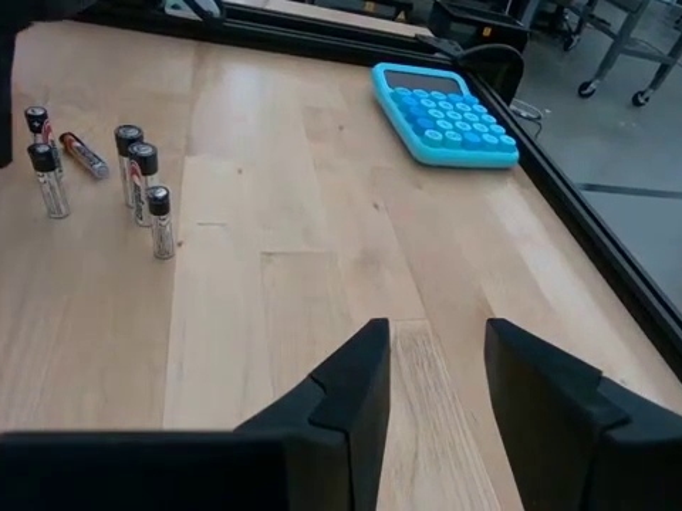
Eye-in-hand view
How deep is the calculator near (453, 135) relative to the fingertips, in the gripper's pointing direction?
The gripper's remaining advance to be level with the calculator near (453, 135) is 31.5 centimetres.
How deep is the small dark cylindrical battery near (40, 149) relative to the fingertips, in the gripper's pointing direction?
The gripper's remaining advance to be level with the small dark cylindrical battery near (40, 149) is 13.9 centimetres.
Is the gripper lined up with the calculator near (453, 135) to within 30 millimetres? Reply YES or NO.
NO
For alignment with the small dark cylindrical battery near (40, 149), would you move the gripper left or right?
To center on the small dark cylindrical battery near (40, 149), the arm must translate left.
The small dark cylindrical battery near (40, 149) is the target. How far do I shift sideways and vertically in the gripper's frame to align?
The sideways and vertical offset from the gripper's axis to the small dark cylindrical battery near (40, 149) is 18.9 centimetres left and 2.6 centimetres up.
